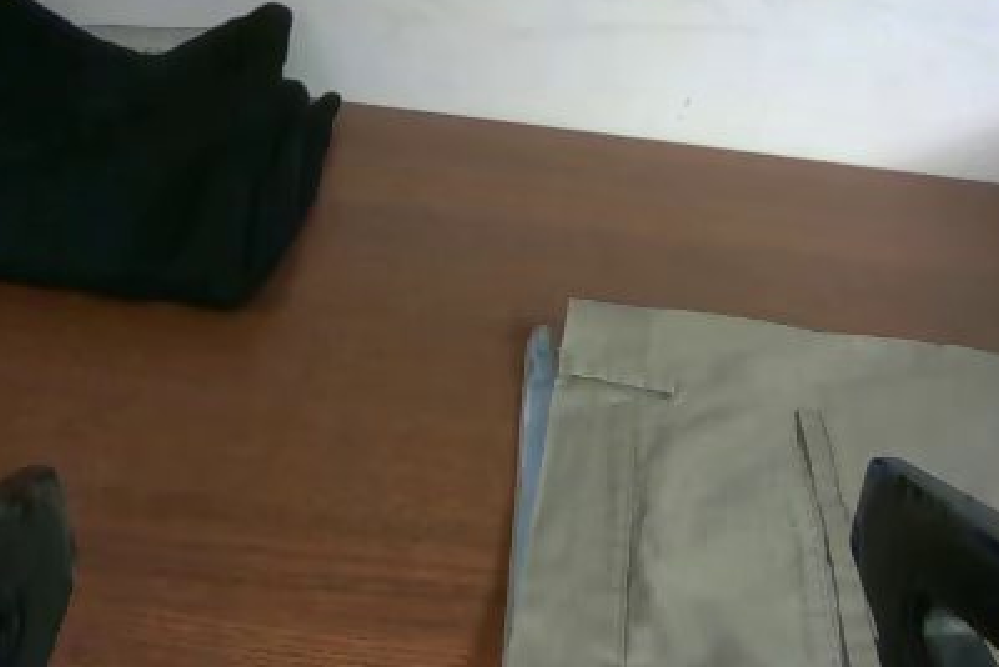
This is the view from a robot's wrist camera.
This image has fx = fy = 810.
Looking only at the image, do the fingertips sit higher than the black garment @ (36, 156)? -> no
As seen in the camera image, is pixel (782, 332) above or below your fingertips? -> above
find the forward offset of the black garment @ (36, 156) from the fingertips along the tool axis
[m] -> about 0.352 m
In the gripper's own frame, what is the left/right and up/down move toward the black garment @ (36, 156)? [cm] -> left: 24.4 cm and down: 9.5 cm
